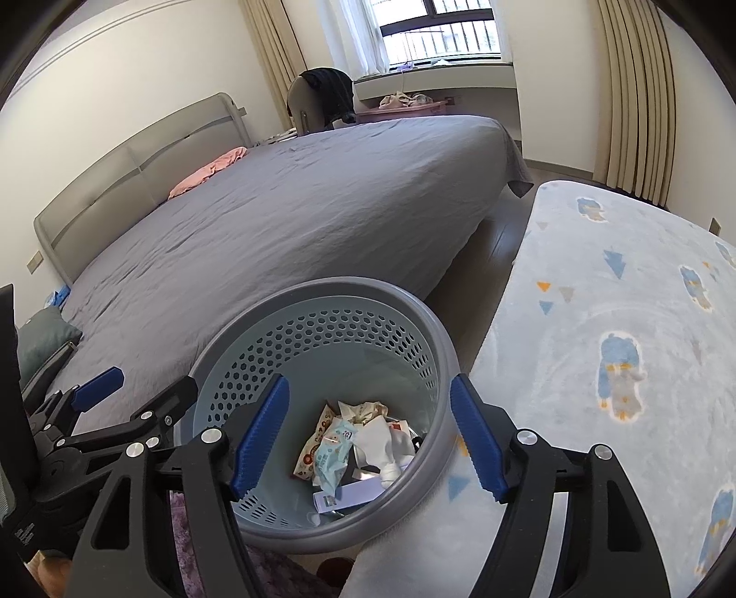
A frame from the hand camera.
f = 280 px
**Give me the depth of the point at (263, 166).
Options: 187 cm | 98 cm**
98 cm

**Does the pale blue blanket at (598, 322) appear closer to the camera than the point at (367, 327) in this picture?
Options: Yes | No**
Yes

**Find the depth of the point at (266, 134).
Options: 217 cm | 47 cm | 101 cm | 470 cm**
217 cm

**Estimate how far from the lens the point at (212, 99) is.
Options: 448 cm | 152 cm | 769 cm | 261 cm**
152 cm

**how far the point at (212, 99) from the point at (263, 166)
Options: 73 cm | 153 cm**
153 cm

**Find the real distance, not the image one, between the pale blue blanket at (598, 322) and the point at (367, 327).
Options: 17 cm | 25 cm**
25 cm

